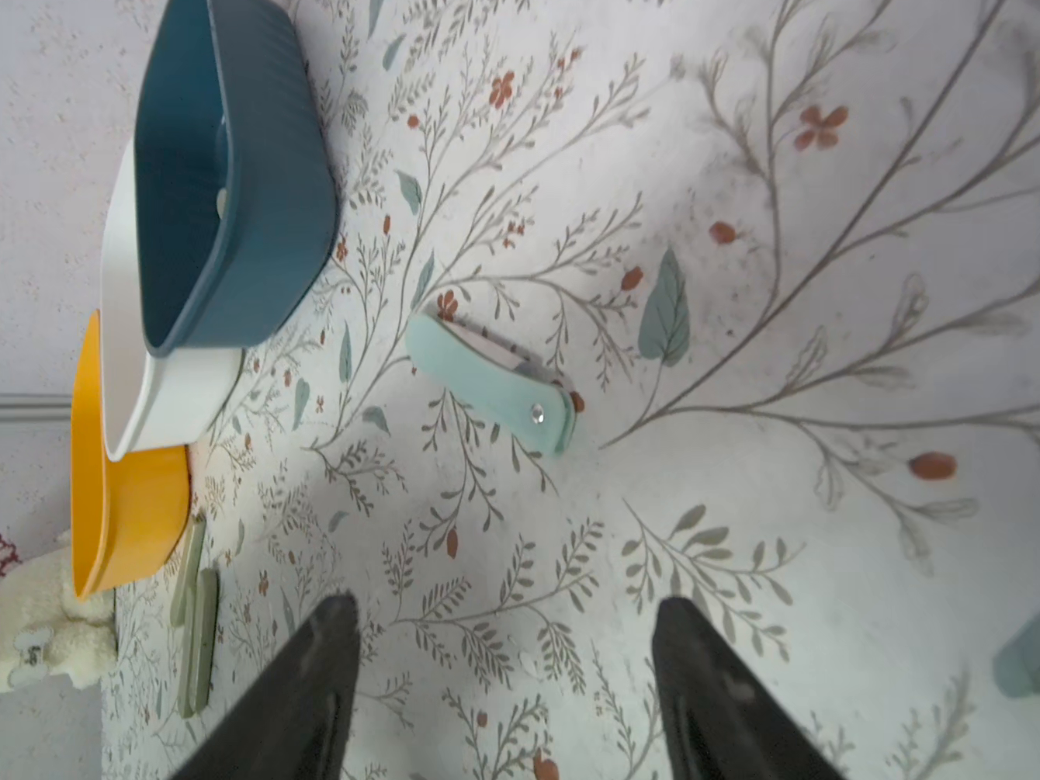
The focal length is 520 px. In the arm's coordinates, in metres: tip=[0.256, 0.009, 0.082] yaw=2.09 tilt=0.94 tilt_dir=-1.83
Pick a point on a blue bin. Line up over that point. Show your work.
Blue bin: pixel (265, 199)
Where the gripper would land: (695, 552)
Error right in the picture ≈ -0.198 m
Error up in the picture ≈ 0.136 m
Picture right, in the arm's axes = (cos(yaw), sin(yaw)) = (cos(2.09), sin(2.09)) = (-0.496, 0.868)
Picture up, in the arm's axes = (-sin(yaw), cos(yaw)) = (-0.868, -0.496)
Move = error right · picture right + error up · picture up = -0.198 · (-0.496, 0.868) + 0.136 · (-0.868, -0.496) = (-0.020, -0.239) m
Target = tip + move = (0.256, 0.009) + (-0.020, -0.239) = (0.236, -0.230) m
Distance to move = √((-0.020)² + (-0.239)²) = 0.240 m
Lined up before moving (within 0.02 m)? 0.240 ≥ 0.02, so no
